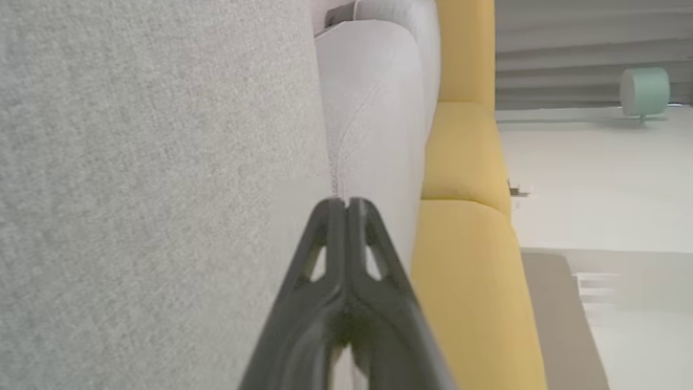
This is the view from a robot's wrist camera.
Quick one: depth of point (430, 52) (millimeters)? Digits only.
2163
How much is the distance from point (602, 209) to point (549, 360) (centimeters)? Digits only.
103.8
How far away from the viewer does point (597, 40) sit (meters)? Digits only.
3.424
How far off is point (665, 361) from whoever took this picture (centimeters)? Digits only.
177.4
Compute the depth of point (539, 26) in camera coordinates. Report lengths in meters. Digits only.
3.455
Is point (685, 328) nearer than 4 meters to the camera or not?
Yes
